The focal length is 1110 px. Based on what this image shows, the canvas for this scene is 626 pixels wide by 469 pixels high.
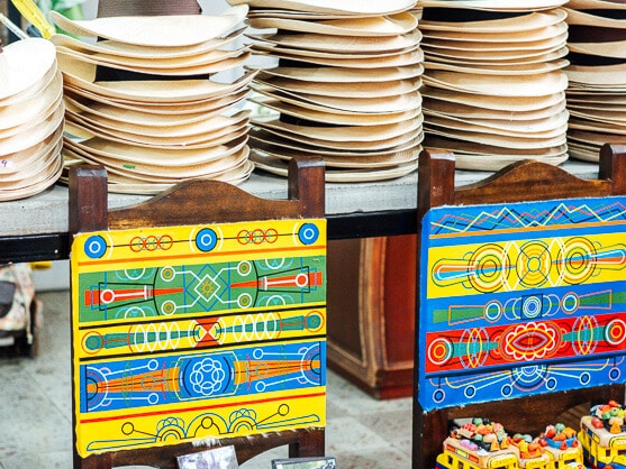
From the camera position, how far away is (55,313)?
5461 mm

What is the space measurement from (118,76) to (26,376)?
2.55 meters

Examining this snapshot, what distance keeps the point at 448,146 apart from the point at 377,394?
1914 mm

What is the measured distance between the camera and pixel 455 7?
8.37 feet

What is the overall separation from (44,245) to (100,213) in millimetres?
132

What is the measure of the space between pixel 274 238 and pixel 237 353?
26 cm

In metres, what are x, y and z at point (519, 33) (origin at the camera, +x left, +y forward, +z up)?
(-0.47, 2.56, 0.46)

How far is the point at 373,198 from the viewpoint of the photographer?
8.08 ft

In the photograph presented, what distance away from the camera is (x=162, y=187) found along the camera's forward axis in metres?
2.30

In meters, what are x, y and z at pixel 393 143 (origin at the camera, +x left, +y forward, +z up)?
(-0.18, 2.46, 0.20)

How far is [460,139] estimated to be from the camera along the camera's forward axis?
262 cm

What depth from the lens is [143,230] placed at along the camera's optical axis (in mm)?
2206

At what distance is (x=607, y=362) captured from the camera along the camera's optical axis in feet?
8.93

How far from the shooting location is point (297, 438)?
2439 millimetres

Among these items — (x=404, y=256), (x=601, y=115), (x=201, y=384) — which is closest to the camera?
(x=201, y=384)

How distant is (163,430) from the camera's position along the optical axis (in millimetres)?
2302

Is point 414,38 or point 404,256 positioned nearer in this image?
point 414,38

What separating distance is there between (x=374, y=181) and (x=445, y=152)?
6.9 inches

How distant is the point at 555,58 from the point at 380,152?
1.64 ft

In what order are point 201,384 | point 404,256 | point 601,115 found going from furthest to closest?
point 404,256 > point 601,115 > point 201,384

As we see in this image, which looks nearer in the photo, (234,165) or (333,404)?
(234,165)

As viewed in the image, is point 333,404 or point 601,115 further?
point 333,404

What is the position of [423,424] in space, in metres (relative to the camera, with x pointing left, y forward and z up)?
(-0.25, 2.53, -0.43)
